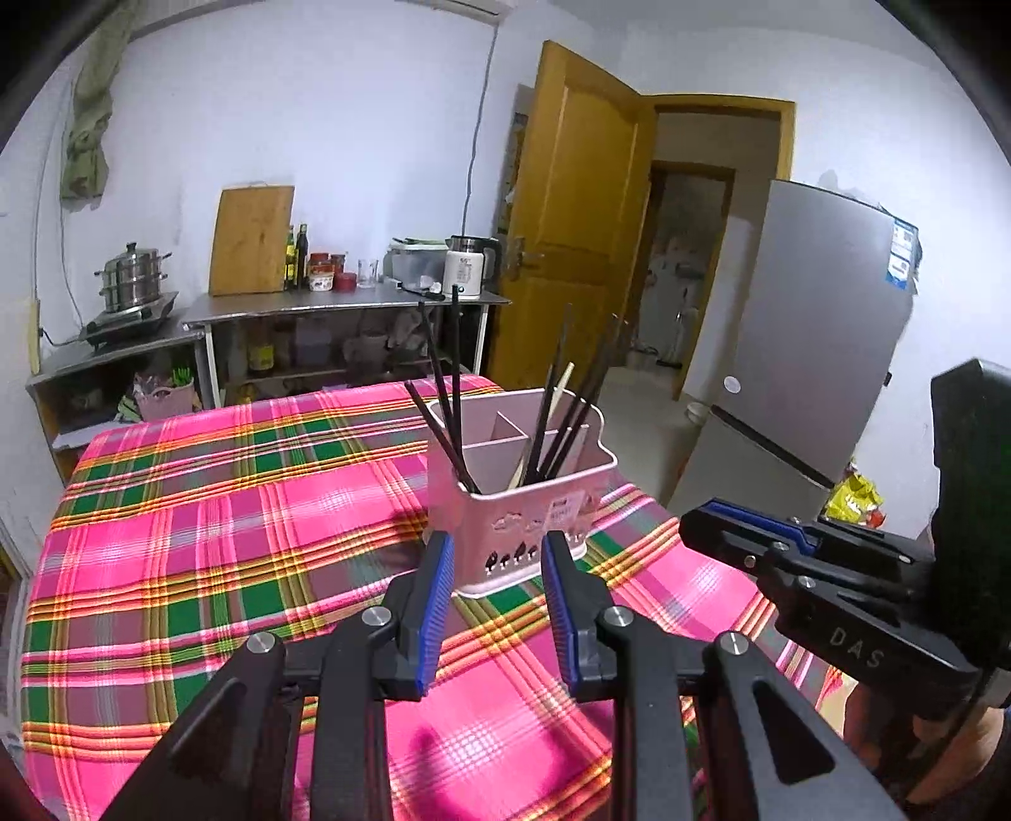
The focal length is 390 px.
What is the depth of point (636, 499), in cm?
46.9
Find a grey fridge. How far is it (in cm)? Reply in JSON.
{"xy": [770, 466], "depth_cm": 94.8}
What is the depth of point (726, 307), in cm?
248.6
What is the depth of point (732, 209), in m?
2.167
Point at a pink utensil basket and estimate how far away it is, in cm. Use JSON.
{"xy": [496, 528], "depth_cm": 29.0}
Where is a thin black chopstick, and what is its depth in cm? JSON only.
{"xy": [454, 457], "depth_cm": 26.9}
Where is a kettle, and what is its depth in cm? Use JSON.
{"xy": [465, 275], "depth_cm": 131.3}
